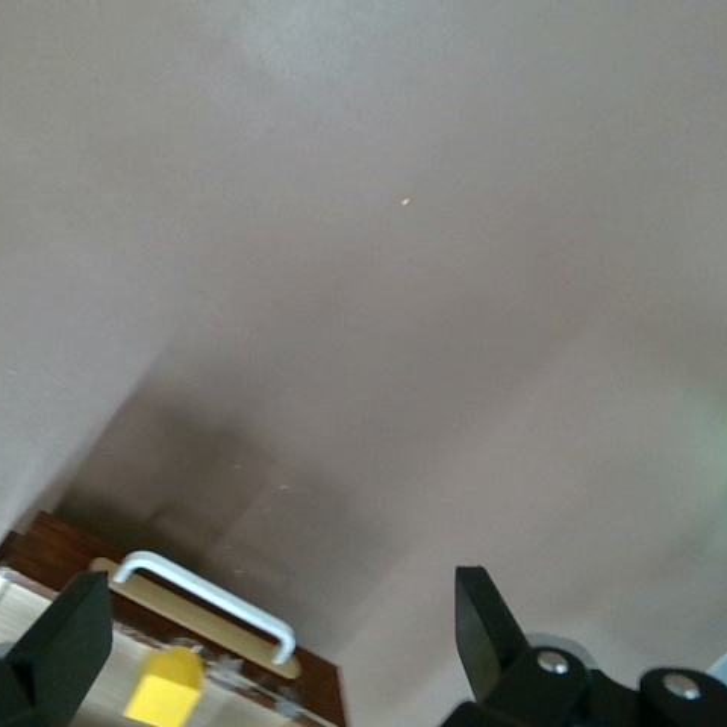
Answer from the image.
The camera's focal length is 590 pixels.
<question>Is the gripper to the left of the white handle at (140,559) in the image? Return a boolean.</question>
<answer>False</answer>
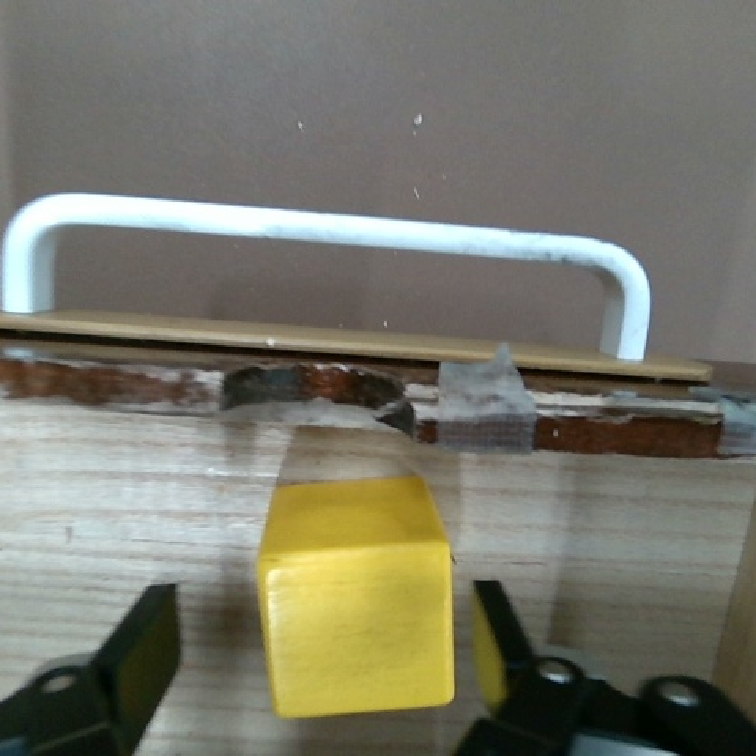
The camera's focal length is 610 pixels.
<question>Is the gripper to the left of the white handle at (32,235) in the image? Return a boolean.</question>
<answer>False</answer>
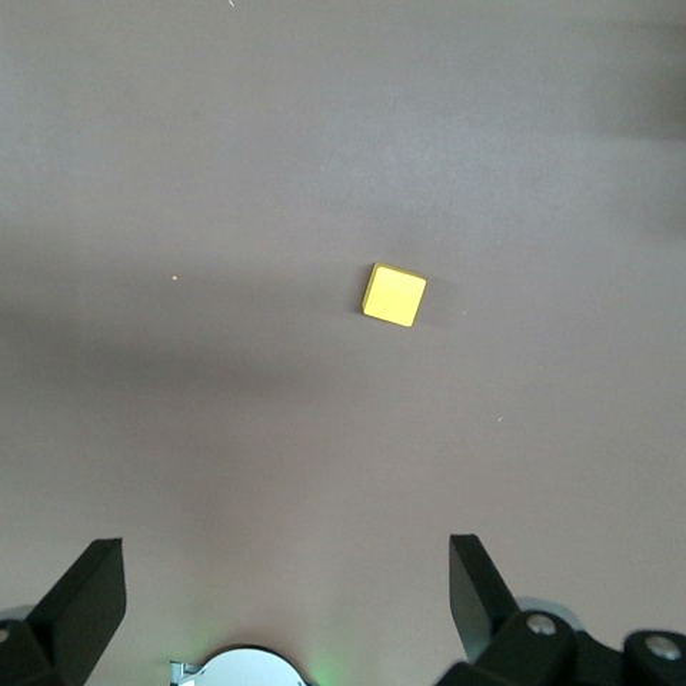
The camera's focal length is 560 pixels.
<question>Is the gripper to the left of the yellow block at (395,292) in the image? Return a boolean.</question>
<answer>True</answer>
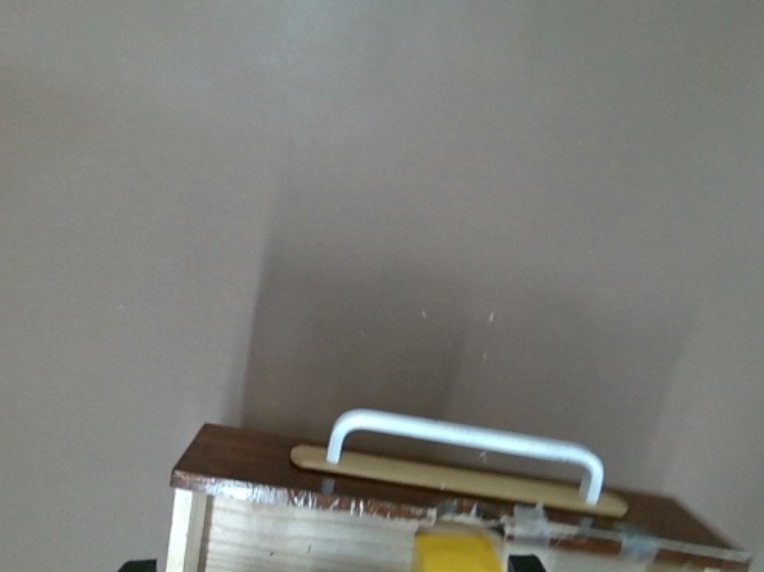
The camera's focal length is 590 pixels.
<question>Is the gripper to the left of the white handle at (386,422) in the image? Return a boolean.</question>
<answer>True</answer>
